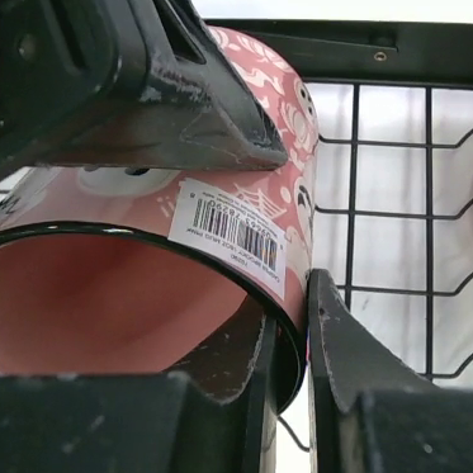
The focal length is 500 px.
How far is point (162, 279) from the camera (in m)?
0.17
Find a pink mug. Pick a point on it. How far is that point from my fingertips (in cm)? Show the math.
Where the fingertips would meet: at (295, 281), depth ≈ 14.9 cm
Pink mug: at (103, 269), depth ≈ 16.0 cm
Ahead = object depth - fingertip depth = 16.0 - 14.9 = 1.1 cm
Right of the fingertips ≈ -6.2 cm
Down from the fingertips ≈ -0.2 cm
Straight-line distance = √(ahead² + right² + down²) = √(1.1² + (-6.2)² + (-0.2)²) = 6.3 cm
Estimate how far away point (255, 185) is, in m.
0.12
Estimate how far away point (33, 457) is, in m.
0.03
